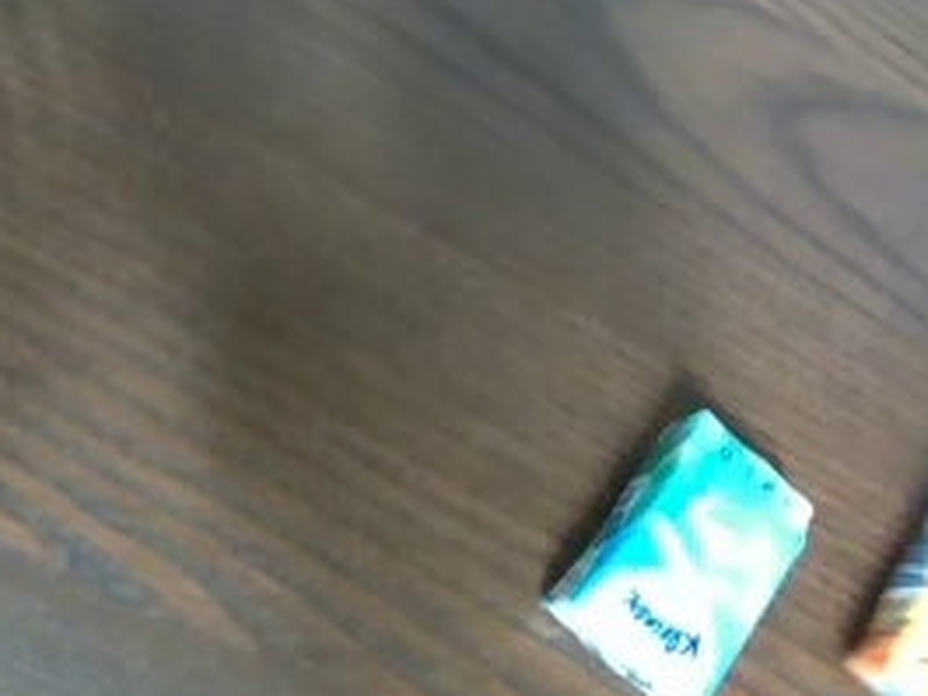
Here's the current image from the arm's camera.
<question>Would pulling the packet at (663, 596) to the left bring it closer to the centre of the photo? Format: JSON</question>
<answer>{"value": "yes"}</answer>
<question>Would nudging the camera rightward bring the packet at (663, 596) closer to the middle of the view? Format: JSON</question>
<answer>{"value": "yes"}</answer>
